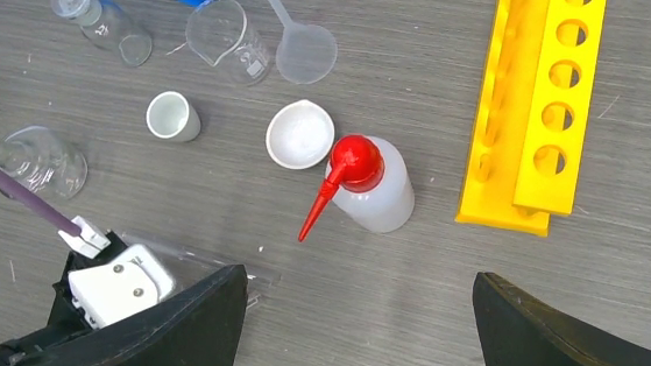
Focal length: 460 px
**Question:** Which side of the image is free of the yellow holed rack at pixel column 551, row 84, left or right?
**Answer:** left

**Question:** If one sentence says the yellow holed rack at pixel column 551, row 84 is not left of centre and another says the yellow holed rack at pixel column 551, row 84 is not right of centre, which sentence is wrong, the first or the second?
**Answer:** the second

